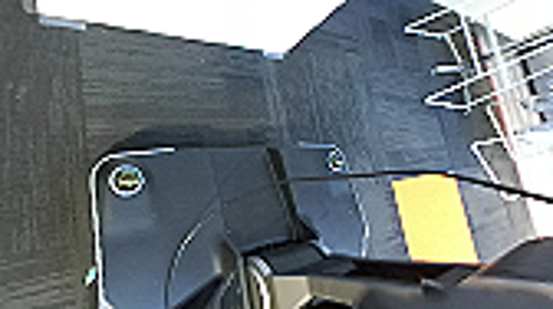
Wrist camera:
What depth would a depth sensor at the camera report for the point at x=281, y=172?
76 cm
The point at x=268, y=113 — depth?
111 cm
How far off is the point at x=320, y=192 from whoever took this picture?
79 cm
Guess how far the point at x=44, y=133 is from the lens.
70 cm
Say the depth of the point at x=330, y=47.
141 cm
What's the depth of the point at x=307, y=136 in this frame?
120 cm
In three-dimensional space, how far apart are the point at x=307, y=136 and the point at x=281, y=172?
48 cm
